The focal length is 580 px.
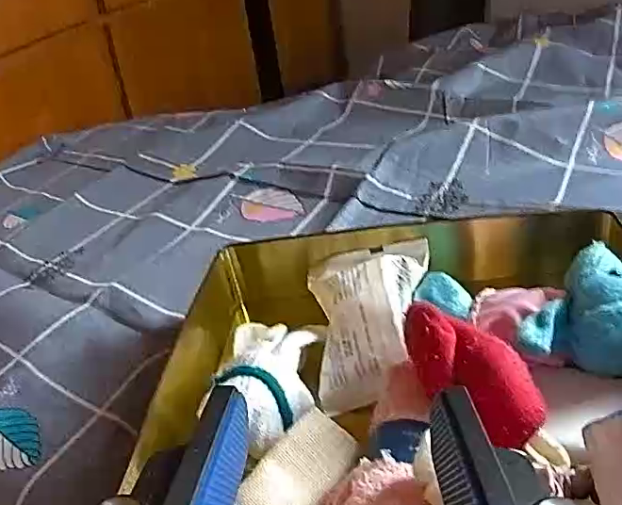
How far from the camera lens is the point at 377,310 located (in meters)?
0.337

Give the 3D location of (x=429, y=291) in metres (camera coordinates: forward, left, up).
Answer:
(0.342, -0.071, -0.024)

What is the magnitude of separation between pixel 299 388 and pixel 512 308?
123mm

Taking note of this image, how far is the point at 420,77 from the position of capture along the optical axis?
83.8cm

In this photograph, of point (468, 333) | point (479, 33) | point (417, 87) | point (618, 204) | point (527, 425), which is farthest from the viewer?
point (479, 33)

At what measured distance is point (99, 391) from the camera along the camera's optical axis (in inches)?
14.60

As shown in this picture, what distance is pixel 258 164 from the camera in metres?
0.609

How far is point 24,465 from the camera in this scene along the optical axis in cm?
32.2

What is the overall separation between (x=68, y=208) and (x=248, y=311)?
0.326 meters

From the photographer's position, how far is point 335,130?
2.216ft

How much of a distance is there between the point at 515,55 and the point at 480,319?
21.58 inches

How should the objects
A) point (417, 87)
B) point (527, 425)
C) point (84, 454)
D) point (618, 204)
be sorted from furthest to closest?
point (417, 87) → point (618, 204) → point (84, 454) → point (527, 425)

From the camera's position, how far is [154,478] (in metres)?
0.091

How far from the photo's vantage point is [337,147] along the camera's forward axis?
2.084 feet

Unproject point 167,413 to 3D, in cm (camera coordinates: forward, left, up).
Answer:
(29.5, 7.7, -8.6)

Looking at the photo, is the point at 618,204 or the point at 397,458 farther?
the point at 618,204

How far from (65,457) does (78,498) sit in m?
0.035

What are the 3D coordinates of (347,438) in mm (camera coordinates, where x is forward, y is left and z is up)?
(270, -17, -90)

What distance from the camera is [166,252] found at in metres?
0.516

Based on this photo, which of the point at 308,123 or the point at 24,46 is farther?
the point at 24,46

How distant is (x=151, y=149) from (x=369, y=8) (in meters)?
0.984

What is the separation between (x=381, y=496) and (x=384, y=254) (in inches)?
7.76

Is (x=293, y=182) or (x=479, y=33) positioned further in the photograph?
(x=479, y=33)
